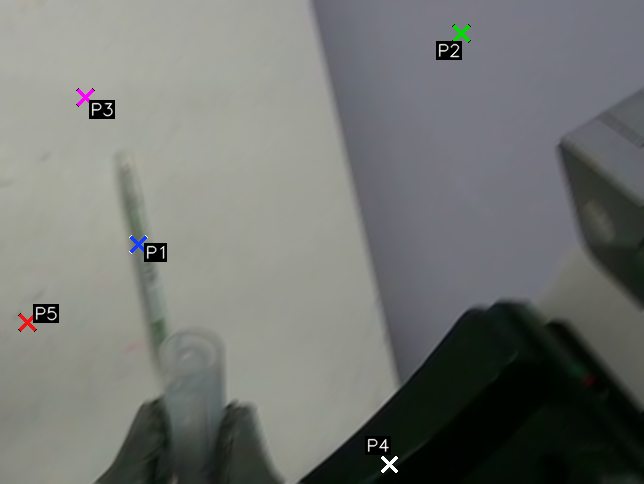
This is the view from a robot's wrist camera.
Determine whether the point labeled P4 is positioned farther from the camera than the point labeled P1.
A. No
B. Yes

A.

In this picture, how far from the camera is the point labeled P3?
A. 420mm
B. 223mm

A.

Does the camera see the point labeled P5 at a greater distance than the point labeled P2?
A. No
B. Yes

A.

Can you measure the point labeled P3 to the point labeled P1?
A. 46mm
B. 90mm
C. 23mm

B.

